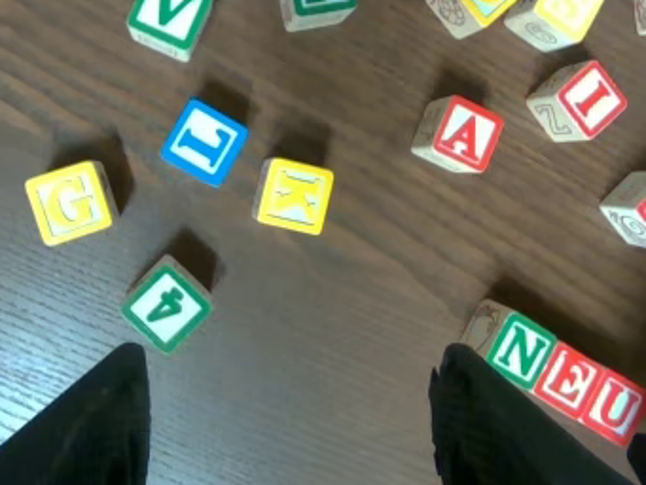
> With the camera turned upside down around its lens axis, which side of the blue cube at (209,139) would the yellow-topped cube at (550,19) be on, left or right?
left
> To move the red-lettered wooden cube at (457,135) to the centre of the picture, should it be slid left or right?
left
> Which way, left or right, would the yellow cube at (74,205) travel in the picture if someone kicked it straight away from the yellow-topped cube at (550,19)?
left
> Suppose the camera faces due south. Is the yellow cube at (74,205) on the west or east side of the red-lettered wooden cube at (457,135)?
east
